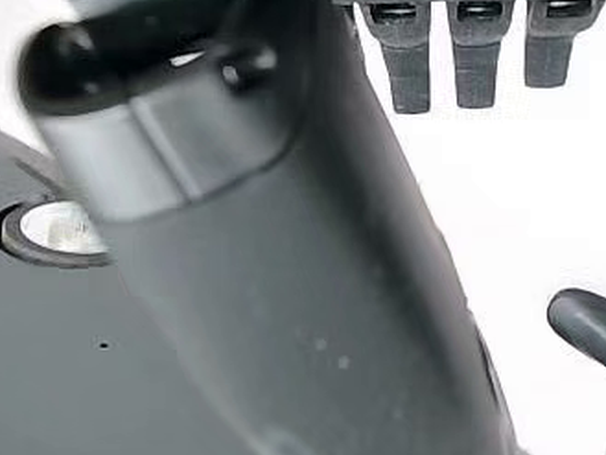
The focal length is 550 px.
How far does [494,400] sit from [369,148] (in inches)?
2.45

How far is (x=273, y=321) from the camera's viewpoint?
0.247 feet

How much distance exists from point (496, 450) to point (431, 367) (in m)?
0.032

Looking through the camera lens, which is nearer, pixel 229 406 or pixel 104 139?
pixel 104 139

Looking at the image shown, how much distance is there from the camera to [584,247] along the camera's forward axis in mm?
562

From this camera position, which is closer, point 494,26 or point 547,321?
point 494,26

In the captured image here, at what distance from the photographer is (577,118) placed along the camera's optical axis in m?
0.536

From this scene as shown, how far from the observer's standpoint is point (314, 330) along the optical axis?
7.7 cm

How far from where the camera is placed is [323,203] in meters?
0.069

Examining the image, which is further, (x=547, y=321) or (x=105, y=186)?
(x=547, y=321)

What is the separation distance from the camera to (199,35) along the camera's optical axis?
6.6cm

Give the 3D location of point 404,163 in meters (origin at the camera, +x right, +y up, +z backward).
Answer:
(0.014, 0.009, -0.078)

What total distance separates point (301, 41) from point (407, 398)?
57 millimetres

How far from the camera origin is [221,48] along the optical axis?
5.9 centimetres

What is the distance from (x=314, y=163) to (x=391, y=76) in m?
0.103

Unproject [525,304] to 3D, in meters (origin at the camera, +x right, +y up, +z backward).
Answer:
(0.255, -0.090, -0.615)

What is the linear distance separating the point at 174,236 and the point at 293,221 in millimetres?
13

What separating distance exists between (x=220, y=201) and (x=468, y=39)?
0.338 feet

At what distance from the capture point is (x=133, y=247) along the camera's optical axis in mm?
71

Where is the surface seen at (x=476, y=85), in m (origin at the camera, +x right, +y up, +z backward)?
(0.056, 0.046, -0.170)

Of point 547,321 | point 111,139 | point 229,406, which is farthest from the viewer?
point 547,321

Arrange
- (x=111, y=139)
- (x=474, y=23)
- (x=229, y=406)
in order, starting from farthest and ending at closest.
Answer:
(x=474, y=23)
(x=229, y=406)
(x=111, y=139)

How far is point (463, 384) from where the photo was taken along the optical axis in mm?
94
